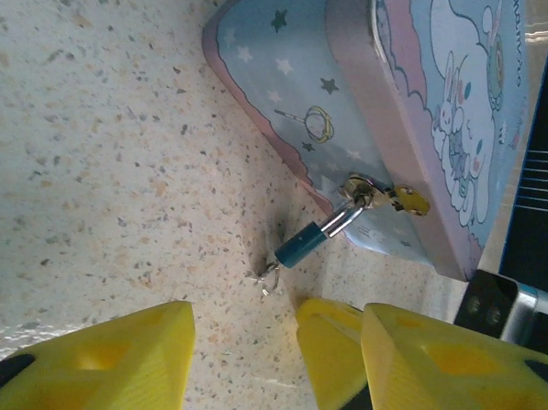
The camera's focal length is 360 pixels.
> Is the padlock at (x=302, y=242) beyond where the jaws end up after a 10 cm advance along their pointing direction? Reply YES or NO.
NO.
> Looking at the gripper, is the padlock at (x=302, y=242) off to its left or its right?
Right.
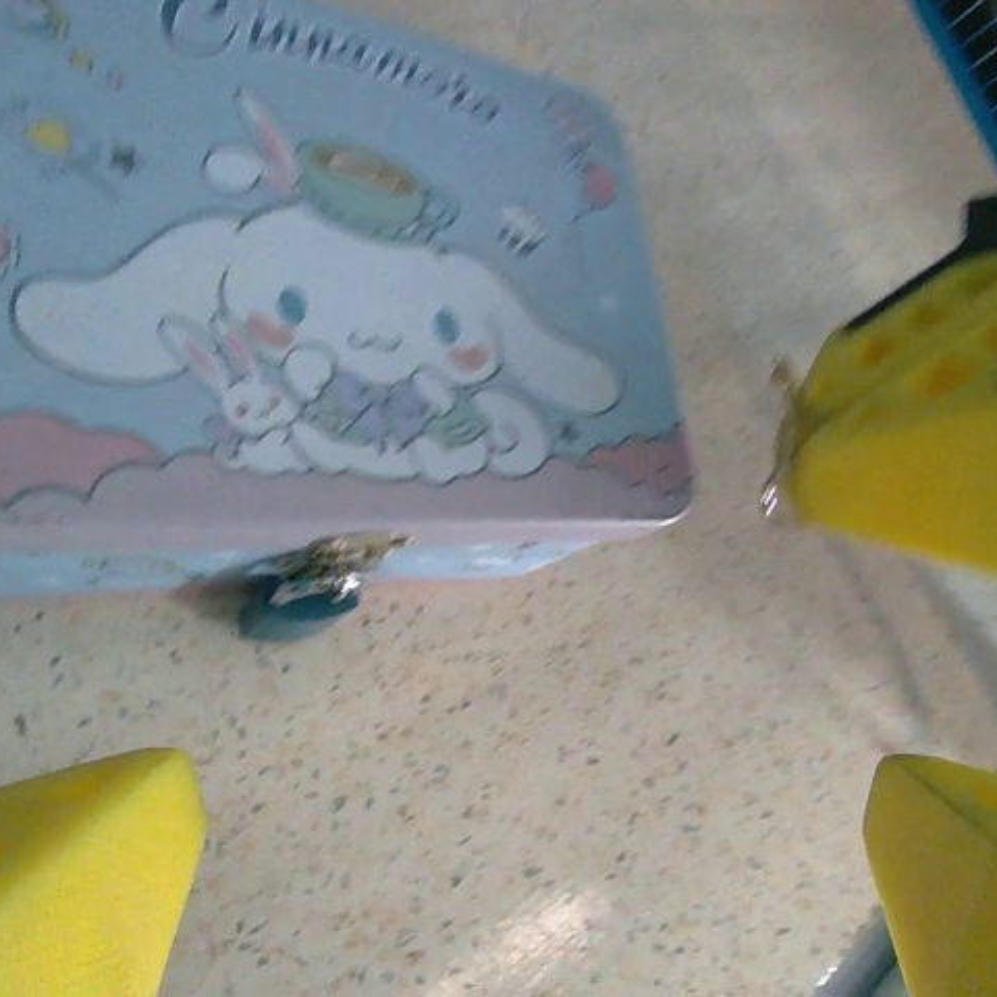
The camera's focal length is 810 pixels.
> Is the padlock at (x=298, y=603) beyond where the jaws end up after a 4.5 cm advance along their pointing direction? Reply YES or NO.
YES.
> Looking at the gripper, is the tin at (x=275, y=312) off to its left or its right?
Left.
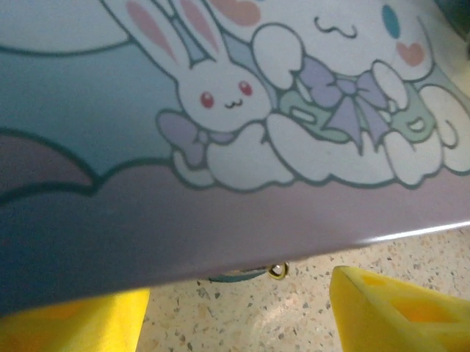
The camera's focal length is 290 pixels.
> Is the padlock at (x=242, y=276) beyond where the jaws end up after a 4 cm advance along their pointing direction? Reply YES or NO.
NO.
